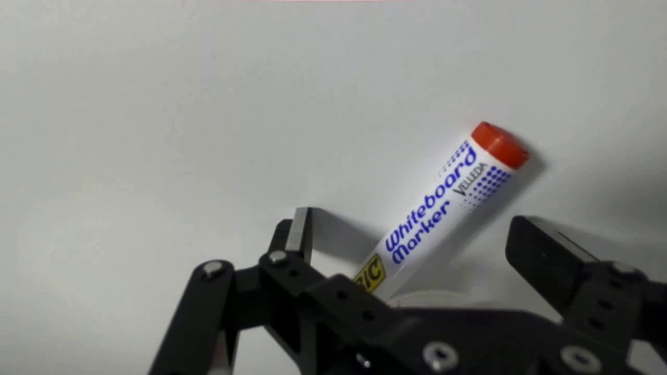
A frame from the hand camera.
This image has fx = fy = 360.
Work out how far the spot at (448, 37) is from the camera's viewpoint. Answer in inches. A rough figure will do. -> 5in
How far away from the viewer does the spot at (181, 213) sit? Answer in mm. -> 160mm
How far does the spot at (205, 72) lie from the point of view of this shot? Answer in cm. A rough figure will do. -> 13cm
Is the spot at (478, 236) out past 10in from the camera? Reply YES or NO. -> NO
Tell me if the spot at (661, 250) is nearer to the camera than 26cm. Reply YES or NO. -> YES
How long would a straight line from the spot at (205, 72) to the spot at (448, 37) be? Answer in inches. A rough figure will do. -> 3in
